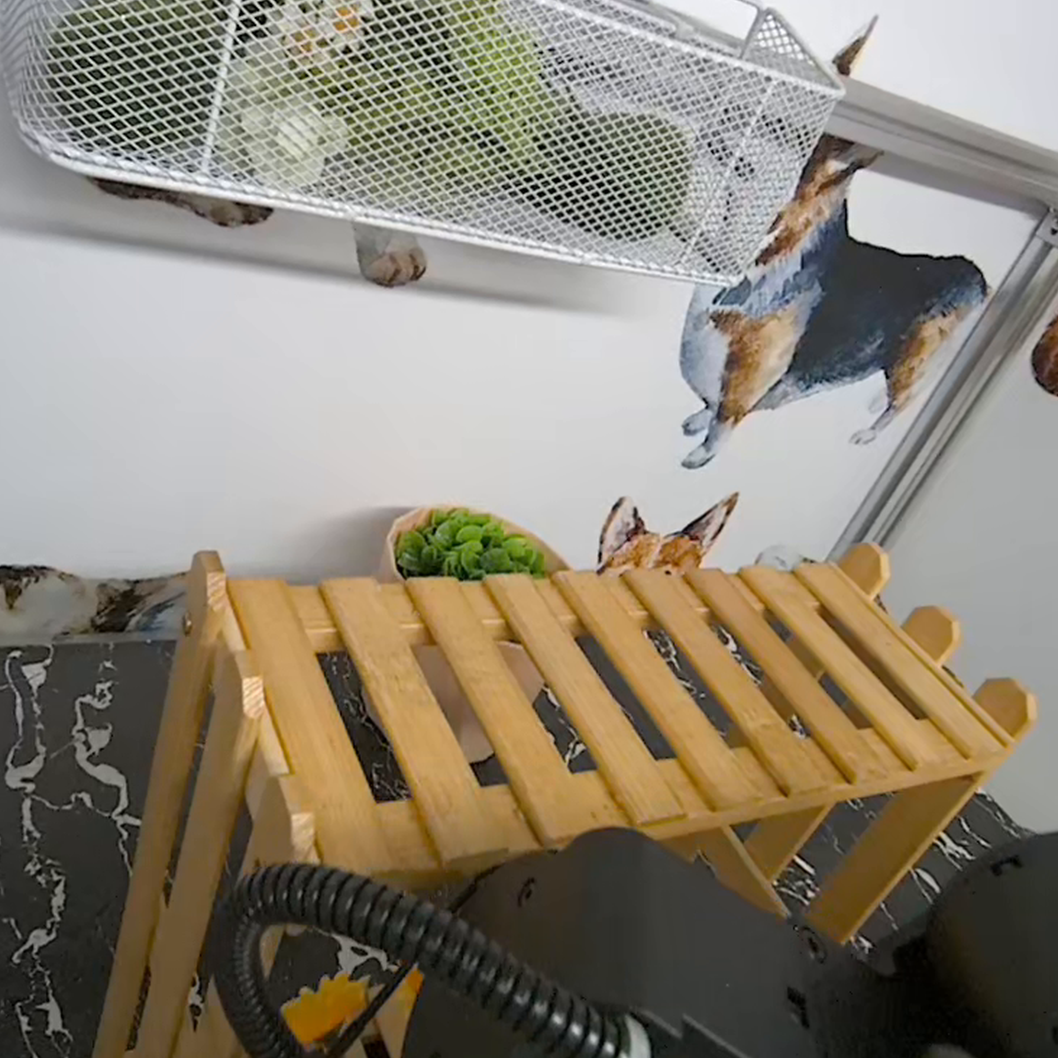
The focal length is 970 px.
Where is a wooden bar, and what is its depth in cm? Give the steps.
Location: (555, 653)
Edge pixels: (514, 574), (662, 820)
Size in the image = √((662 − 514)² + (820 − 574)²) = 287 px
True size ≈ 9.3 cm
Depth = focal length × true size / size in the image = 970 × 9.3 / 287 = 31.4 cm
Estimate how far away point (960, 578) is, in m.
0.91
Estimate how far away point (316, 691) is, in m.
0.26
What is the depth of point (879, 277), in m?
0.79
